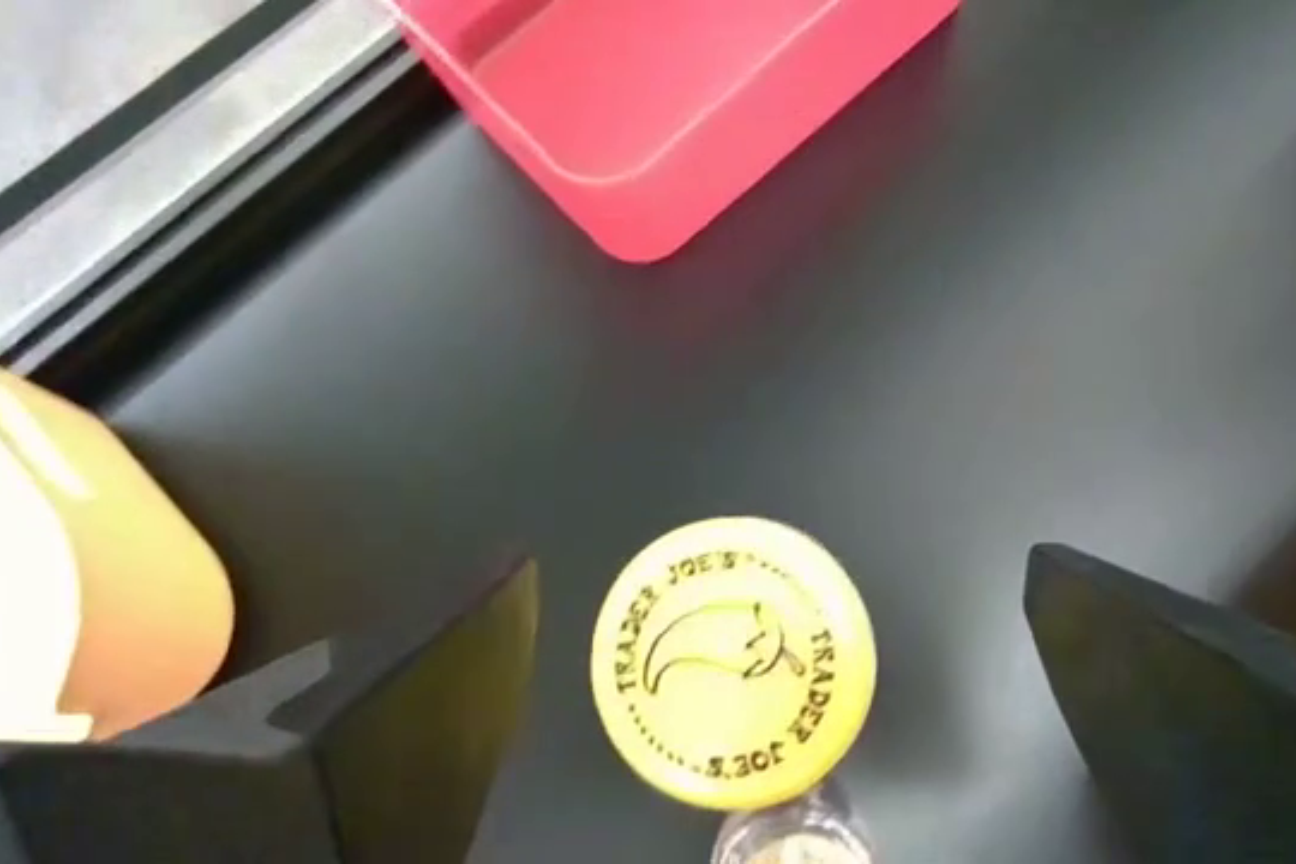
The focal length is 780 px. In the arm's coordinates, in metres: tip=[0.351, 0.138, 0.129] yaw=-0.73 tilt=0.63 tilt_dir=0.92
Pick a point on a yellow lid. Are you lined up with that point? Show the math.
Yellow lid: at (730, 661)
Spot straight below the gripper: (782, 590)
Offset right in the picture: about -0.008 m
Offset up in the picture: about -0.012 m
Picture right, in the arm's axes = (cos(yaw), sin(yaw)) = (cos(-0.73), sin(-0.73)) = (0.745, -0.667)
Picture up, in the arm's axes = (-sin(yaw), cos(yaw)) = (0.667, 0.745)
Move = offset right * picture right + offset up * picture up = -0.008 * (0.745, -0.667) + (-0.012) * (0.667, 0.745) = (-0.014, -0.004) m
New position = tip + move = (0.351, 0.138) + (-0.014, -0.004) = (0.337, 0.134) m
Length of the move = sqrt((-0.014)^2 + (-0.004)^2) = 0.015 m
Lined up (within 0.02 m)? 0.015 < 0.02, so yes
